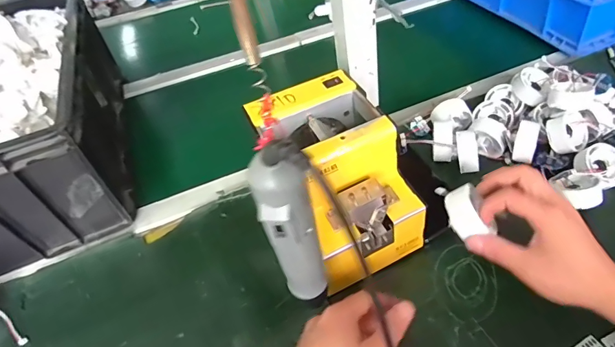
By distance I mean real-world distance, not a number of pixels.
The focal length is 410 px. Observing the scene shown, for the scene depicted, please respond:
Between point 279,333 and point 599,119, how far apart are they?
18.72 inches

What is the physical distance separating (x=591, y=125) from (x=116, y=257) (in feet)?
2.064

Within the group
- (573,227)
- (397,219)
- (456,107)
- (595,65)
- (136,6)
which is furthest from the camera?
(136,6)

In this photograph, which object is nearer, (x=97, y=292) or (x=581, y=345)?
(x=581, y=345)

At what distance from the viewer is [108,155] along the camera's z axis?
22.61 inches

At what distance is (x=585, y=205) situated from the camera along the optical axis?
429 millimetres

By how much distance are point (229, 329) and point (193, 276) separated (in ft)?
0.278

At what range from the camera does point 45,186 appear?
48.1cm

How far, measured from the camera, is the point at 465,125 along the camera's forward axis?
0.553 metres

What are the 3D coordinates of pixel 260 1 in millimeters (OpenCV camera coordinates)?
(-118, -461, 1086)

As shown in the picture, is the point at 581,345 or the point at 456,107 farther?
the point at 456,107

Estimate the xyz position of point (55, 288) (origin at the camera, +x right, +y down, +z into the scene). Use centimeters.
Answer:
(-28.9, 13.2, 52.2)

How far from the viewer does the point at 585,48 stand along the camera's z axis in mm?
620

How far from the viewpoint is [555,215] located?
331 mm

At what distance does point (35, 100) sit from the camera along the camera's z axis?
21.29 inches

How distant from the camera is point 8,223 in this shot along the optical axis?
0.500m

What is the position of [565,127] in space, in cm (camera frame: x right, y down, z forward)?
(32.8, -5.8, 47.6)

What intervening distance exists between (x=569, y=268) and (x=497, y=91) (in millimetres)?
320

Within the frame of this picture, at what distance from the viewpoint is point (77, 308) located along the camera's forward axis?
50.1 centimetres

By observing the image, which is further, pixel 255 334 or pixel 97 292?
pixel 97 292

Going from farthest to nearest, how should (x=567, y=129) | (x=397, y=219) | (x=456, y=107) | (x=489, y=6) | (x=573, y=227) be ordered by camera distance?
(x=489, y=6) > (x=456, y=107) > (x=567, y=129) > (x=397, y=219) > (x=573, y=227)

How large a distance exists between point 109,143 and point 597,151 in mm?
642

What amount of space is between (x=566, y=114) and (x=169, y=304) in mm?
525
